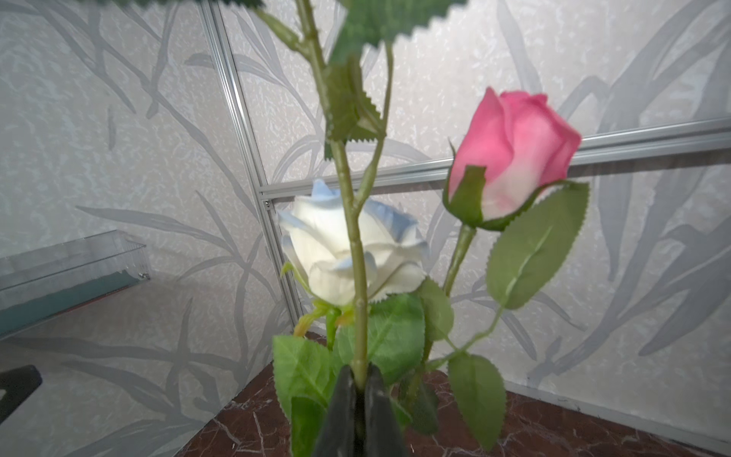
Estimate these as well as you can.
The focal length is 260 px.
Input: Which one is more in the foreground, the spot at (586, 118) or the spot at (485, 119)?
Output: The spot at (485, 119).
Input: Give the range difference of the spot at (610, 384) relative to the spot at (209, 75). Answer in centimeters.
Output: -18.7 centimeters.
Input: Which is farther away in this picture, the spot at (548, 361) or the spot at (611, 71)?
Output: The spot at (548, 361).
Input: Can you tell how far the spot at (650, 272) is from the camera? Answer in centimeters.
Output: 34.6 centimeters.
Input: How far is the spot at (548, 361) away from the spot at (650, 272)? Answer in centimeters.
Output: 20.2 centimeters.
